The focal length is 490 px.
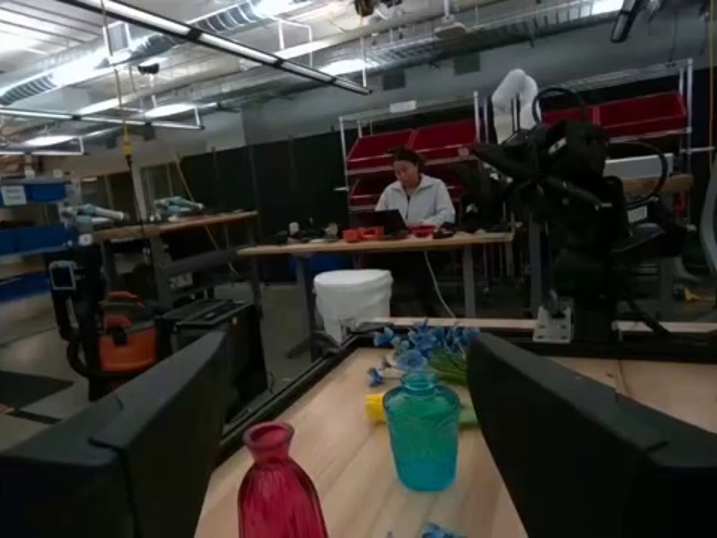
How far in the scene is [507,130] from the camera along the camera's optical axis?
2.443 meters

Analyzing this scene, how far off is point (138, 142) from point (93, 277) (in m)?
2.121

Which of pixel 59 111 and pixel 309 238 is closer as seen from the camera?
pixel 309 238

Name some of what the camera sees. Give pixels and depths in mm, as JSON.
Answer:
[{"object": "table", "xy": [429, 244], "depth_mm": 2768}]

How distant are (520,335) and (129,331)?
7.700 feet

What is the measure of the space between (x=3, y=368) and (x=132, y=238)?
1405 mm

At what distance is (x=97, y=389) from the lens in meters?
2.626

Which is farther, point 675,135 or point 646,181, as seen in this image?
point 675,135

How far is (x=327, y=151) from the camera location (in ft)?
13.153

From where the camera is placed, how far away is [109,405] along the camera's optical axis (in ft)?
0.219

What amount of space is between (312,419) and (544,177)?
40.4 cm

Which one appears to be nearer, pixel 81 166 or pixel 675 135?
pixel 675 135

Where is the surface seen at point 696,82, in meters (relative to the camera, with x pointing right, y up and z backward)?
(2.336, 1.291, -3.561)

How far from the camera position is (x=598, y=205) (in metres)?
0.641

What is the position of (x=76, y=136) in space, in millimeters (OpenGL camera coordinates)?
(-2910, 1369, -4739)

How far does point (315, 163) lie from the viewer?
405.1cm

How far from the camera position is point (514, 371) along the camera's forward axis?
90mm

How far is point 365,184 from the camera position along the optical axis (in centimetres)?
369.8
